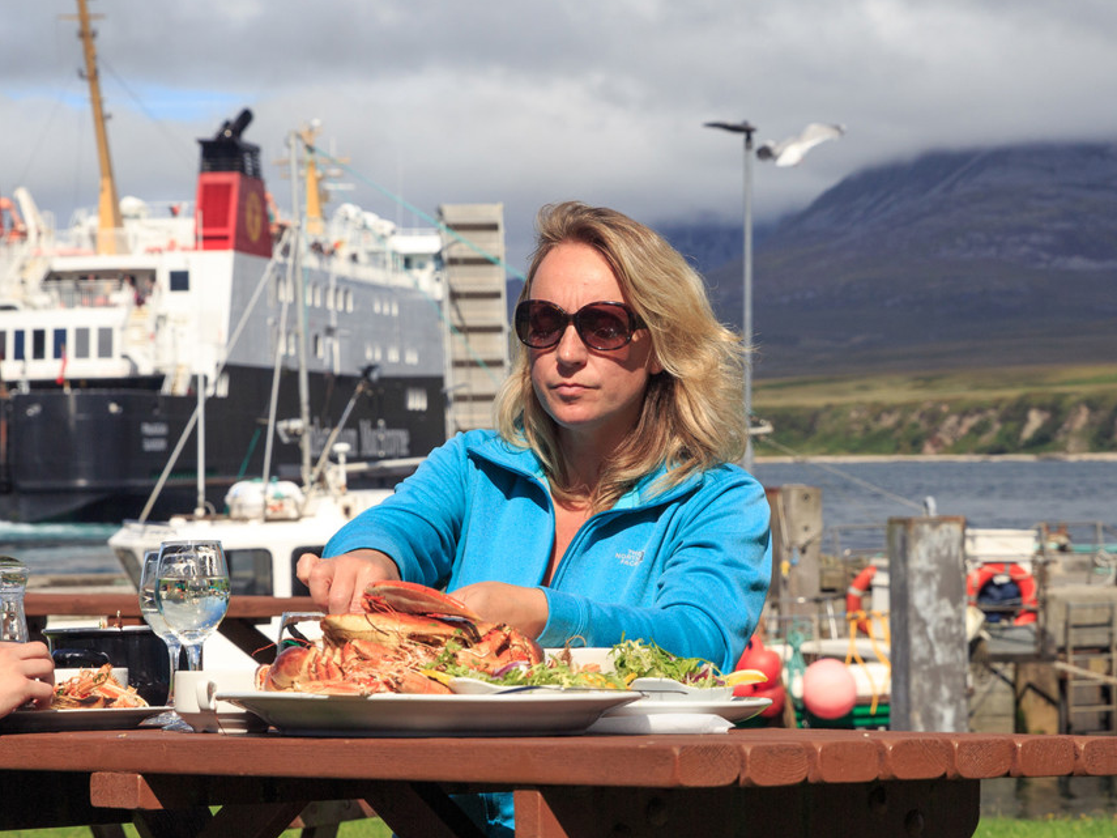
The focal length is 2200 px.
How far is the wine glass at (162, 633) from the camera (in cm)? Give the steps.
Edge pixels: (161, 543), (161, 704)
Real size ≈ 24.4 cm
Apparent size = 704 - 543 = 161 px
Depth = focal length · real size / apparent size = 2200 · 24.4 / 161 = 333.4 cm
